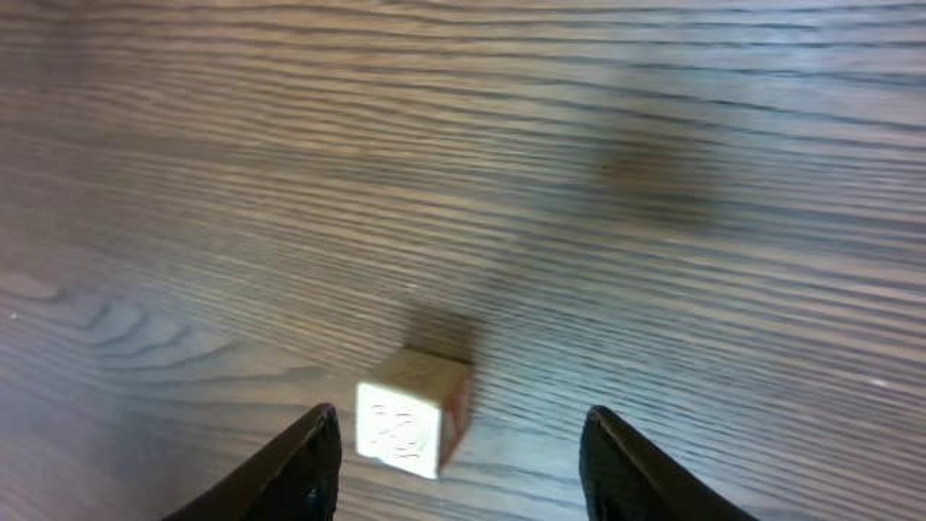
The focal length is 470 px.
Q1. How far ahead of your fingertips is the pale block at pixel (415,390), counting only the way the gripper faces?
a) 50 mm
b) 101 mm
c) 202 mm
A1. a

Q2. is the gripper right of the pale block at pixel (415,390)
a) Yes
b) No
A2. a

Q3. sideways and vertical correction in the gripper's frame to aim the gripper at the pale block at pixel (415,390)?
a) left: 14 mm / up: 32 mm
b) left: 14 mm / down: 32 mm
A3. b

